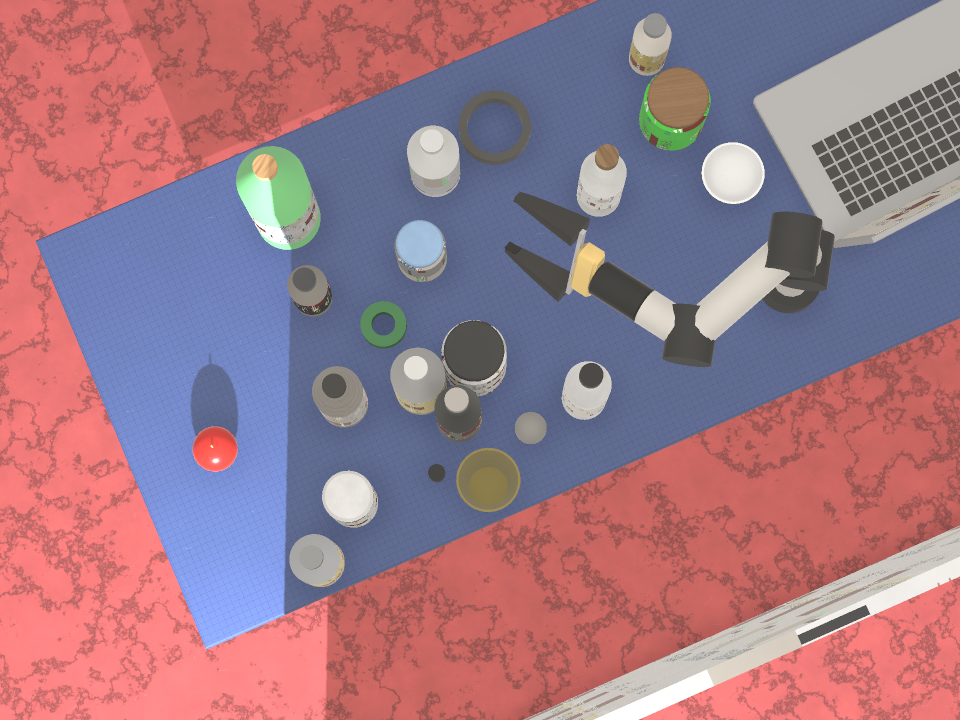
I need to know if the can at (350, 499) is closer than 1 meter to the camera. Nope.
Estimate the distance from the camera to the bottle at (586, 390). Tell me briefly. Maybe 2.75 meters.
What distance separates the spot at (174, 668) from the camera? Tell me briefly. Its depth is about 3.65 meters.
